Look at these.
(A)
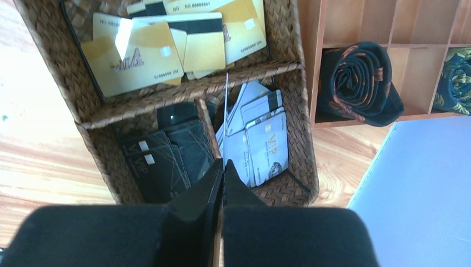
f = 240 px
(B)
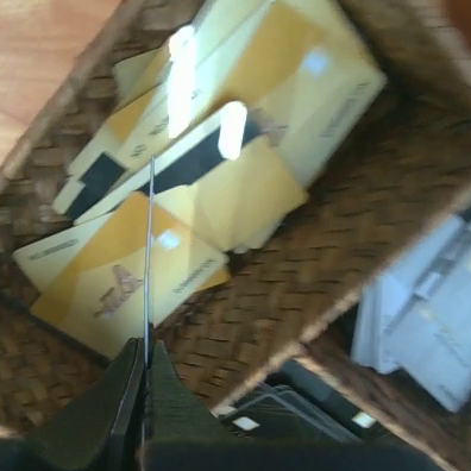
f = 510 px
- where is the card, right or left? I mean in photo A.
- Left
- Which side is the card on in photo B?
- Left
